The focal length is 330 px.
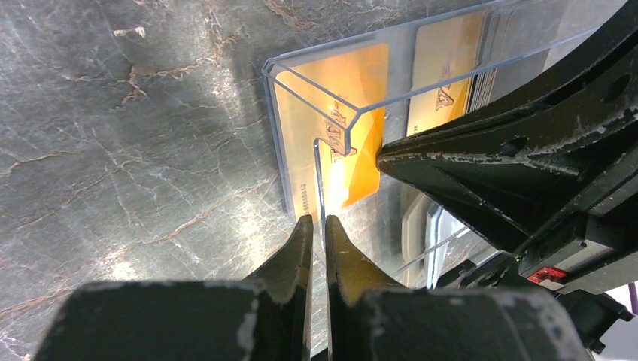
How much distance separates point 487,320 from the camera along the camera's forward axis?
0.103 ft

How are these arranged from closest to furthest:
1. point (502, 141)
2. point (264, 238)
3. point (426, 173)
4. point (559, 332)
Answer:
1. point (559, 332)
2. point (502, 141)
3. point (426, 173)
4. point (264, 238)

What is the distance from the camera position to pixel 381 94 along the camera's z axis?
165mm

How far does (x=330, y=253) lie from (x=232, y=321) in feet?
0.230

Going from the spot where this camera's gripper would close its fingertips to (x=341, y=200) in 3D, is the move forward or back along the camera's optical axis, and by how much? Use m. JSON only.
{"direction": "forward", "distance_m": 0.039}

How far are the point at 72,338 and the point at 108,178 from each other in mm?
110

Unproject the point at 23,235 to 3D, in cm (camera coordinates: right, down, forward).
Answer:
(-10.9, 1.9, 11.7)

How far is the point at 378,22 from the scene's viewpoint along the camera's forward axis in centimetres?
15.2

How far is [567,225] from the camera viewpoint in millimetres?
113

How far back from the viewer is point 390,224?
9.98 inches

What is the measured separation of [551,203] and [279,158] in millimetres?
117

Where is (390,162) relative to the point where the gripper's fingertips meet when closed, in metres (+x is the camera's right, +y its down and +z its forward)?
(0.036, -0.029, 0.017)

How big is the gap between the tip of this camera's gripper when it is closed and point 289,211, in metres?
0.040

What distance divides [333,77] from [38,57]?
3.97 inches

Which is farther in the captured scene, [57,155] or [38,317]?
[38,317]

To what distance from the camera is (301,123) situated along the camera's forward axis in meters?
0.151

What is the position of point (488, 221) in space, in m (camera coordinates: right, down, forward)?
(0.079, 0.019, 0.156)

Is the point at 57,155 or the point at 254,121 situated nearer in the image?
the point at 57,155

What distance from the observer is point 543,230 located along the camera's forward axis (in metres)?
0.125

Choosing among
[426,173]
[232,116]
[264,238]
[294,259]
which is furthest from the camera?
[264,238]

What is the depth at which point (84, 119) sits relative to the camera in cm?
10.9

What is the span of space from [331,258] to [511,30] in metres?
0.202

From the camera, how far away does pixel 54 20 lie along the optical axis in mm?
93

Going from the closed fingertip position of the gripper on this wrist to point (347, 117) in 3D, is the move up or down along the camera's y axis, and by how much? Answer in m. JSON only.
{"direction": "up", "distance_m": 0.048}

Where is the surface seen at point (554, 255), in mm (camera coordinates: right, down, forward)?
(85, 27, 119)

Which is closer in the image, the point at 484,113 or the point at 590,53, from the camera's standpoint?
the point at 590,53

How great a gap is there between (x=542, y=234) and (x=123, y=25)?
167 mm
